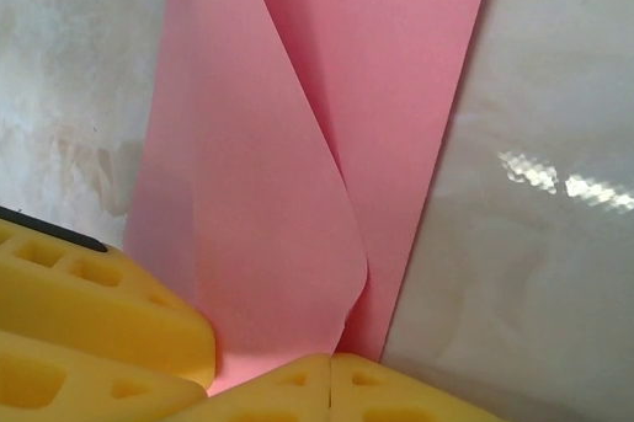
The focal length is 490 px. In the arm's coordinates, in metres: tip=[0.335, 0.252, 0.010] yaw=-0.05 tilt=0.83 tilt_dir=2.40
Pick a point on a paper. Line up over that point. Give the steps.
Paper: pixel (325, 43)
Spot straight below the gripper: (333, 378)
Gap right in the picture ~ -0.001 m
Gap up in the picture ~ 0.065 m
Picture right, in the arm's axes = (cos(yaw), sin(yaw)) = (cos(-0.05), sin(-0.05)) = (0.999, -0.050)
Picture up, in the arm's axes = (-sin(yaw), cos(yaw)) = (0.050, 0.999)
Move = gap right * picture right + gap up * picture up = -0.001 * (0.999, -0.050) + 0.065 * (0.050, 0.999) = (0.002, 0.065) m
Goal = tip + move = (0.335, 0.252) + (0.002, 0.065) = (0.337, 0.317) m
Distance to move = sqrt(0.002**2 + 0.065**2) = 0.065 m
Lined up before moving (within 0.02 m)? 0.065 >= 0.02, so no
